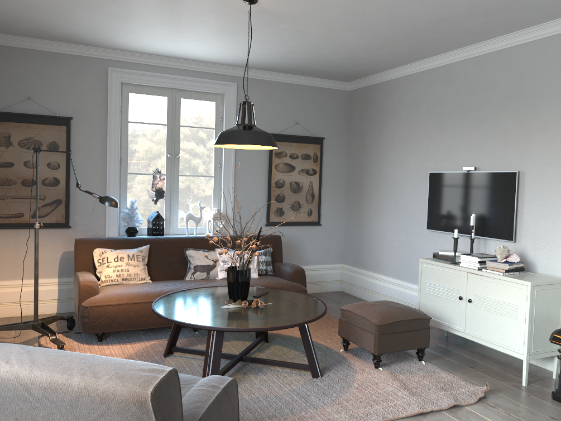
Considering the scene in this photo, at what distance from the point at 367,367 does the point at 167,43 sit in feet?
11.5

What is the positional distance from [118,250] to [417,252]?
10.1ft

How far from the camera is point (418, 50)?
4809mm

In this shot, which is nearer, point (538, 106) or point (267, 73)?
point (538, 106)

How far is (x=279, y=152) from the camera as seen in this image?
608 centimetres

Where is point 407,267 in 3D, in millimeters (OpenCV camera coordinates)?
(1403, 627, 5488)

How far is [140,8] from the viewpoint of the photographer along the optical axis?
3871 millimetres

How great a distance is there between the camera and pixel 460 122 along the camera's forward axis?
480 centimetres

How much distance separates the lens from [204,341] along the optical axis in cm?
431

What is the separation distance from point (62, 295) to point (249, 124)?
2927mm

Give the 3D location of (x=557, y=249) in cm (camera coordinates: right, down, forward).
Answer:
(218, 31, 390)

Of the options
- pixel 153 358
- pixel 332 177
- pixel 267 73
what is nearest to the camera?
pixel 153 358

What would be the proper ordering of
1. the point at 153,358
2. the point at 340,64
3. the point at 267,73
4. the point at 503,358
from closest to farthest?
the point at 153,358 → the point at 503,358 → the point at 340,64 → the point at 267,73

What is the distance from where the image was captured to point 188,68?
555cm

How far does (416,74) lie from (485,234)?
6.39 feet

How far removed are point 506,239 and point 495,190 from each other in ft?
1.46

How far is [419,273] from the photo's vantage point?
15.0 ft

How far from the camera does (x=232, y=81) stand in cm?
580

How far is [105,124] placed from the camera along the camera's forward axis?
521cm

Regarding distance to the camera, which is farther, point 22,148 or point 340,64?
point 340,64

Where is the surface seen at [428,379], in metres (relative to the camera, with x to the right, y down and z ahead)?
(1.07, 1.22, 3.59)

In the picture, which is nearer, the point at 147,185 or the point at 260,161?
the point at 147,185

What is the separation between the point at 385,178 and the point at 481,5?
8.27 feet
